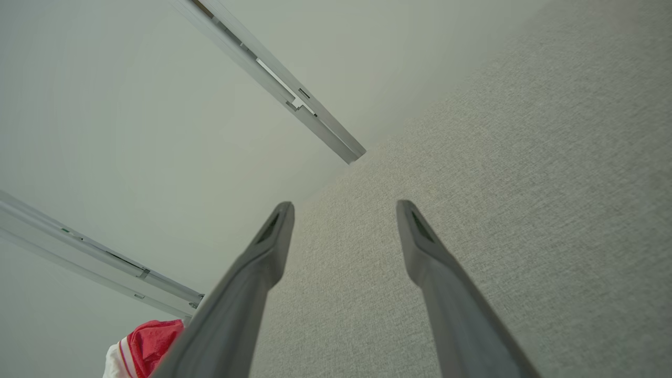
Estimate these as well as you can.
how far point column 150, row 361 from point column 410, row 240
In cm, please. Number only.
57.2
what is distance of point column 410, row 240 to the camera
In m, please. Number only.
0.089
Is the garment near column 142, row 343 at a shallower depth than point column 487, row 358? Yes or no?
No
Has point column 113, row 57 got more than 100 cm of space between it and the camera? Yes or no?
No
